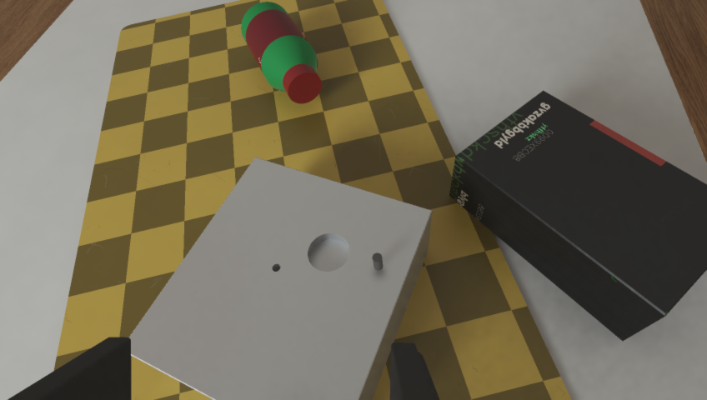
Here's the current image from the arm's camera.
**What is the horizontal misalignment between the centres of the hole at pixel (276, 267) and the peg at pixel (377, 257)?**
2 inches.

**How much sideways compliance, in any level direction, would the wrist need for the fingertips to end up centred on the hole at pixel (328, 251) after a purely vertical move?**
3 inches.

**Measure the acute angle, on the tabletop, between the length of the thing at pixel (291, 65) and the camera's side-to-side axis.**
64 degrees.

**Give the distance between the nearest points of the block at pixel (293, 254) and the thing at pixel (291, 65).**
3 inches.

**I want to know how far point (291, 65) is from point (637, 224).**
10 inches.

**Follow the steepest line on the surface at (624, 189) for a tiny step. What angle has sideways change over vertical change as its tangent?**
90 degrees.

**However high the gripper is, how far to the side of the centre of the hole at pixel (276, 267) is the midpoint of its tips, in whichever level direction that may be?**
3 inches.

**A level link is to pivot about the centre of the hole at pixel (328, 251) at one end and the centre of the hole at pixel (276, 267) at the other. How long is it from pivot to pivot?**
1 inch.

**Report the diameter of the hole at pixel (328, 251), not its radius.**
1 inch.

